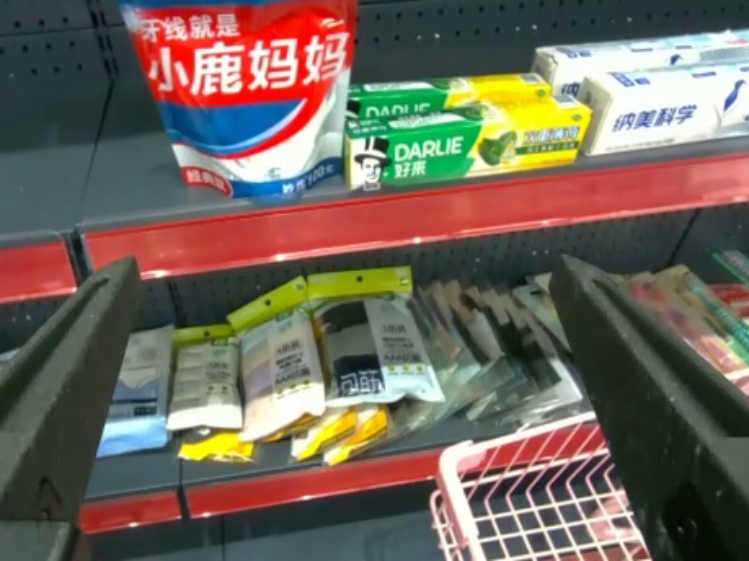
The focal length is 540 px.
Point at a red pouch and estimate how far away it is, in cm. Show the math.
Position in the image: (247, 98)
Edge pixels: (154, 99), (346, 99)
Apparent size = 346 - 154 = 192 px
Real size ≈ 13.4 cm
Distance from the camera = focal length * real size / apparent size = 540 * 13.4 / 192 = 37.7 cm
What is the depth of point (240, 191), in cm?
40.1
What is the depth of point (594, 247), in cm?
94.2
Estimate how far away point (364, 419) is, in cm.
68.8
